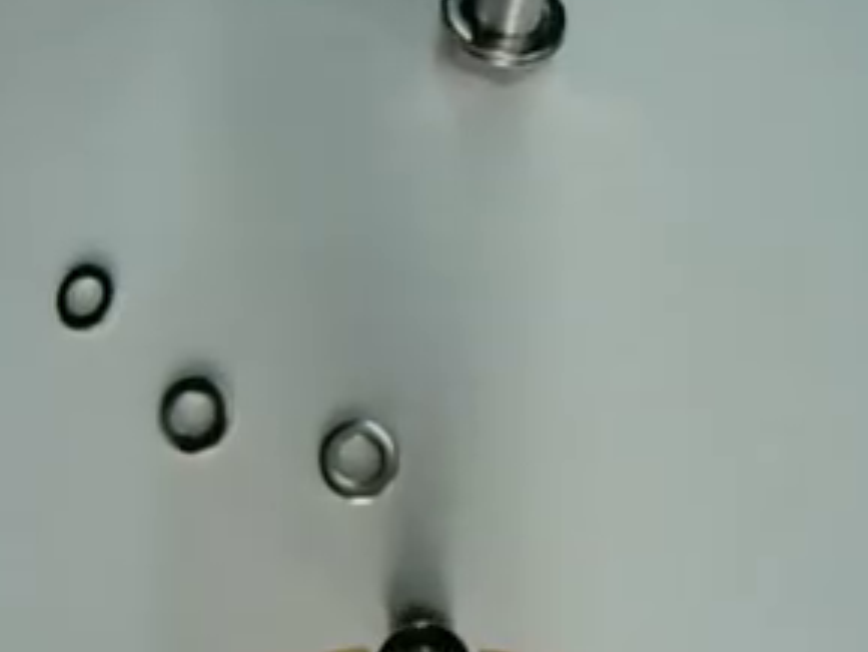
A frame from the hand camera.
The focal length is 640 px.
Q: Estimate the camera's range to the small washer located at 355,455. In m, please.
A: The camera is 0.150 m from the small washer located at 355,455.
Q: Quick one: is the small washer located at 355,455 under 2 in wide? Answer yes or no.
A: yes
